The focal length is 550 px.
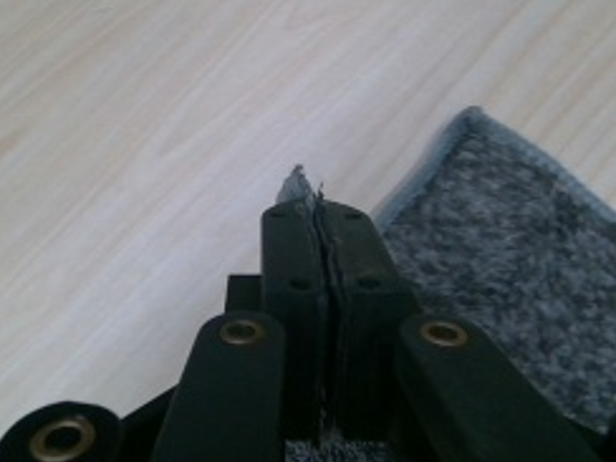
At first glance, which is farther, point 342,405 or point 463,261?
point 463,261

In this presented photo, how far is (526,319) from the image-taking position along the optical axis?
0.183m

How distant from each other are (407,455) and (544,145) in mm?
153

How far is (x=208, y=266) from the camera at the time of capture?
201 millimetres

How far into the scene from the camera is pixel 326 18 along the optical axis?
0.730 feet

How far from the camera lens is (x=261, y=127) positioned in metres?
0.213

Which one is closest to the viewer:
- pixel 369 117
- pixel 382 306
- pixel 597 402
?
pixel 382 306

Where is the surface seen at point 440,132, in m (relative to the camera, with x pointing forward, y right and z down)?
(0.205, 0.048, -0.036)

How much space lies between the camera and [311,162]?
0.679 feet

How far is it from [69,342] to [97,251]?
3.5cm

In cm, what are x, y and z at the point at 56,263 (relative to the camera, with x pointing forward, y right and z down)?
(20.7, -9.8, 1.3)

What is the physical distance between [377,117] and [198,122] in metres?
0.070

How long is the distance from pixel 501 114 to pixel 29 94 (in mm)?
194

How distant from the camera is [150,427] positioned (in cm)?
6.7

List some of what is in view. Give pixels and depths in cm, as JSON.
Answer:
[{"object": "towel", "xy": [564, 268], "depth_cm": 18.6}]

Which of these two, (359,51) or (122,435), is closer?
(122,435)

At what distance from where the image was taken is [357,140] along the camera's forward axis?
0.681 feet

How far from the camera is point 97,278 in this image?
0.204 metres
